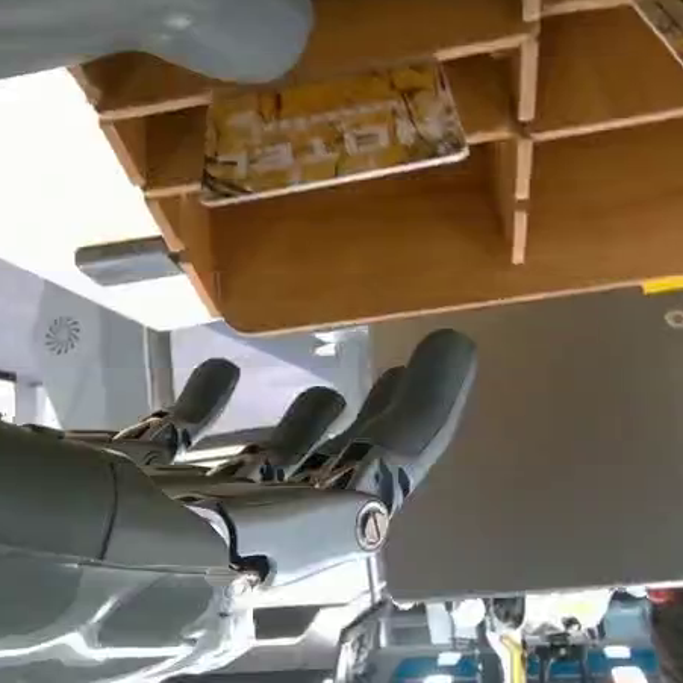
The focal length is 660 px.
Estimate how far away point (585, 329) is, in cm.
32.5
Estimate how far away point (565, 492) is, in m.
0.289
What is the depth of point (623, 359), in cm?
31.2
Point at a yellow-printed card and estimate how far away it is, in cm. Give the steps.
Pixel: (329, 130)
Endpoints: (205, 151), (456, 110)
Apparent span = sqrt((456 - 205)**2 + (151 - 110)**2) = 254 px
Real span ~ 5.4 cm
Distance from the camera = focal length * real span / apparent span = 660 * 5.4 / 254 = 14.0 cm
